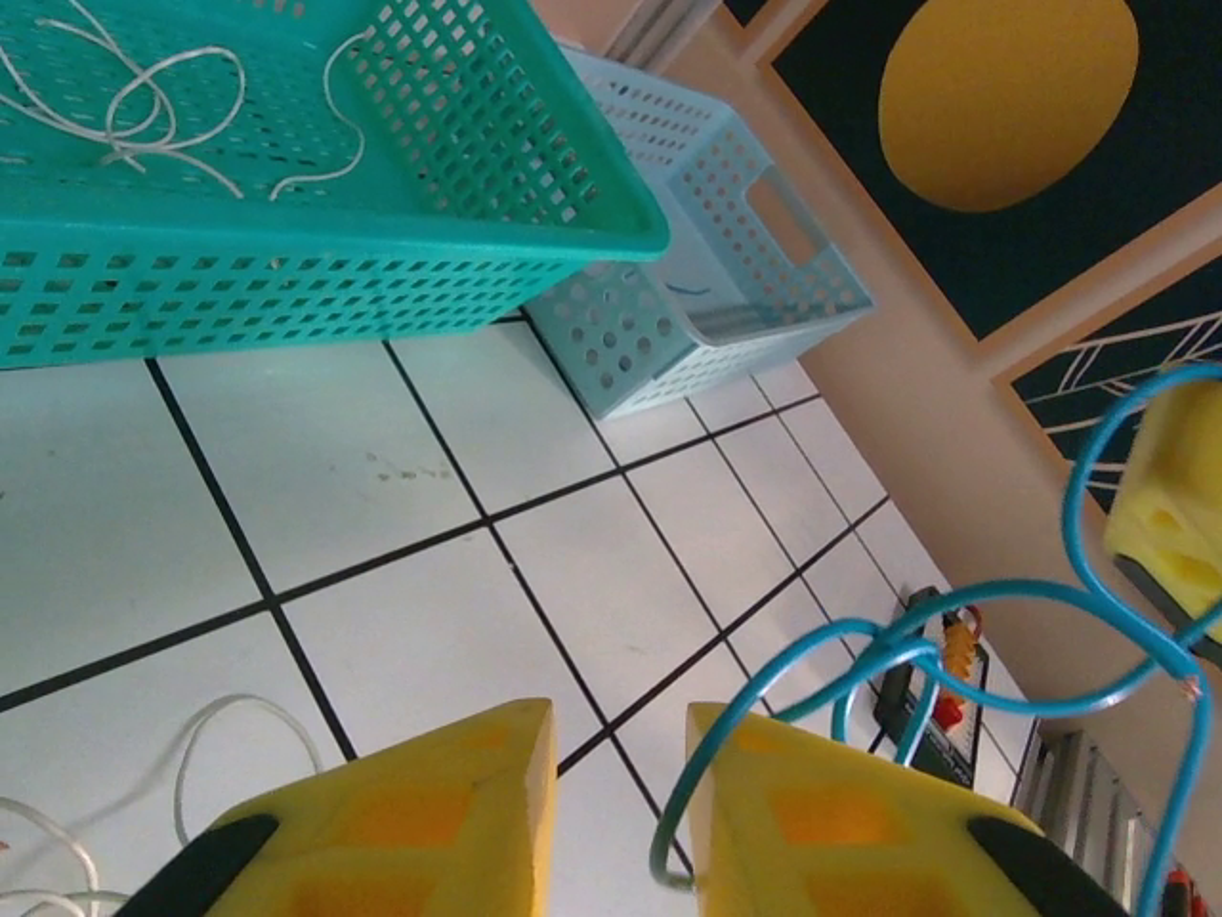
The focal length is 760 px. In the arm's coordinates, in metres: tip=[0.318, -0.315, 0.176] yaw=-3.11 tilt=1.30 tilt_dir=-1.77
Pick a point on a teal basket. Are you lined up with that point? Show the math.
Teal basket: pixel (493, 182)
Going straight down, the gripper lands: below the picture
Error right in the picture ≈ 0.009 m
Error up in the picture ≈ 0.323 m
Picture right, in the arm's axes = (cos(yaw), sin(yaw)) = (cos(-3.11), sin(-3.11)) = (-1.000, -0.032)
Picture up, in the arm's axes = (-sin(yaw), cos(yaw)) = (0.032, -1.000)
Move = error right * picture right + error up * picture up = 0.009 * (-1.000, -0.032) + 0.323 * (0.032, -1.000) = (0.001, -0.323) m
Target = tip + move = (0.318, -0.315) + (0.001, -0.323) = (0.319, -0.638) m
Distance to move = sqrt(0.001^2 + (-0.323)^2) = 0.323 m
Lined up (within 0.02 m)? 0.323 >= 0.02, so no
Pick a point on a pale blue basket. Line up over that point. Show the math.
Pale blue basket: pixel (642, 335)
Going straight down, the gripper lands: below the picture
Error right in the picture ≈ 0.097 m
Error up in the picture ≈ 0.260 m
Picture right, in the arm's axes = (cos(yaw), sin(yaw)) = (cos(-3.11), sin(-3.11)) = (-1.000, -0.032)
Picture up, in the arm's axes = (-sin(yaw), cos(yaw)) = (0.032, -1.000)
Move = error right * picture right + error up * picture up = 0.097 * (-1.000, -0.032) + 0.260 * (0.032, -1.000) = (-0.089, -0.263) m
Target = tip + move = (0.318, -0.315) + (-0.089, -0.263) = (0.229, -0.578) m
Distance to move = sqrt((-0.089)^2 + (-0.263)^2) = 0.278 m
Lined up before moving (within 0.02 m)? 0.278 >= 0.02, so no
